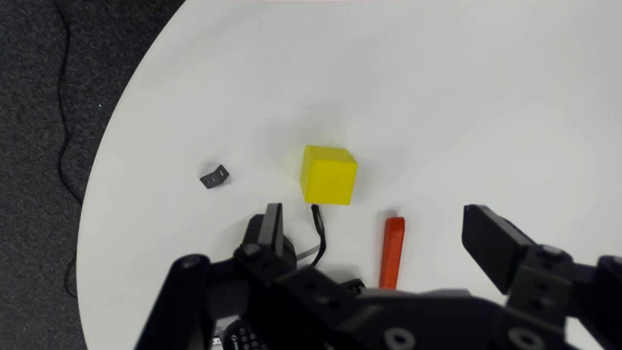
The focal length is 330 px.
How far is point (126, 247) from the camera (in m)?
0.40
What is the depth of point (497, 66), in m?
0.37
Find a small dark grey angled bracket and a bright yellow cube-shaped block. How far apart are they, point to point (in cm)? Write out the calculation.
Small dark grey angled bracket: at (215, 178), depth ≈ 36.7 cm
Bright yellow cube-shaped block: at (329, 163), depth ≈ 33.6 cm
Difference in the image plane ≈ 12.5 cm
Depth difference = 36.7 - 33.6 = 3.1 cm
Total distance = √(difference in the image plane² + depth difference²) = √(12.5² + 3.1²) = 12.9 cm
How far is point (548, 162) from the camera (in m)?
0.42
